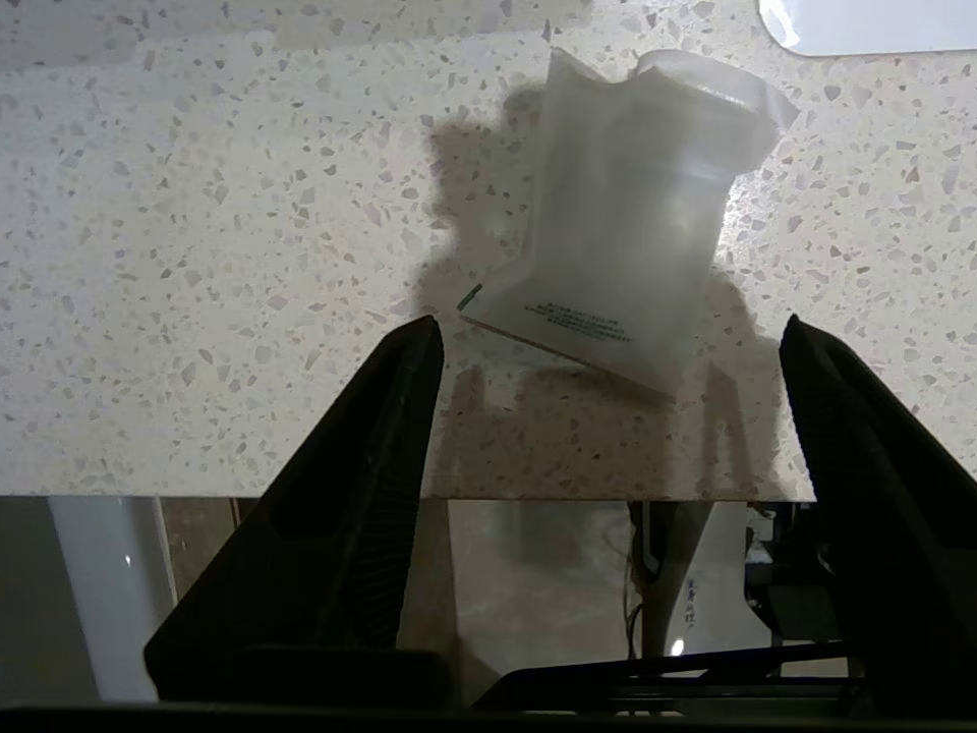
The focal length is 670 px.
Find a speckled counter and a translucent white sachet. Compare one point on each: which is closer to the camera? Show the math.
Speckled counter: at (162, 254), depth ~ 20.4 cm
Translucent white sachet: at (630, 225), depth ~ 16.8 cm
Depths: 16.8 < 20.4
Closer: translucent white sachet
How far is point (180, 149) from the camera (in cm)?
19.5
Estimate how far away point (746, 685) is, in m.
0.316
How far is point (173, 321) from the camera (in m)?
0.210
